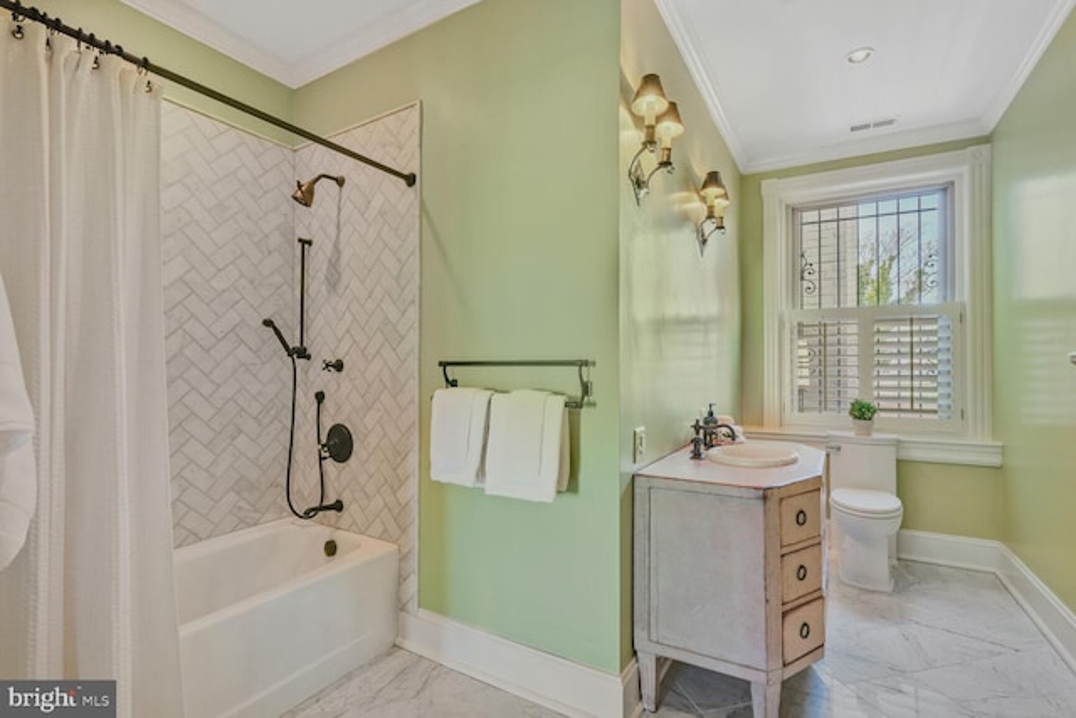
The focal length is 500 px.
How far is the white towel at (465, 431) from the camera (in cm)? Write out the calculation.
Opposite edges: (462, 387), (451, 484)
Actual size ≈ 37.2 cm
Apparent size = √((462 − 451)² + (484 − 387)²) = 98 px
Depth = focal length × actual size ÷ apparent size = 500 × 37.2 ÷ 98 = 189.8 cm
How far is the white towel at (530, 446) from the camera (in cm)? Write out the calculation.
Opposite edges: (526, 389), (526, 501)
Actual size ≈ 39.3 cm
Apparent size = 501 − 389 = 112 px
Depth = focal length × actual size ÷ apparent size = 500 × 39.3 ÷ 112 = 175.4 cm
